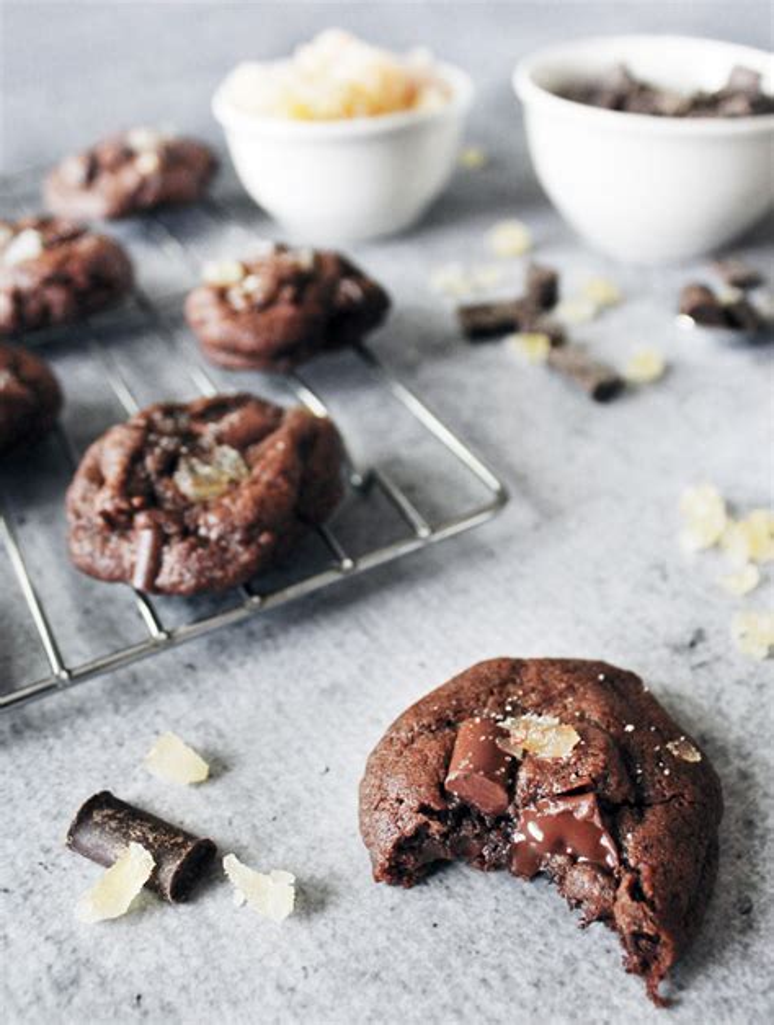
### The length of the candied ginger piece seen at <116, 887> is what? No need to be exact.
18mm

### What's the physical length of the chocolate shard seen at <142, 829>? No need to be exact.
27mm

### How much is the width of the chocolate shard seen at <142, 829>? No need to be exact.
13mm

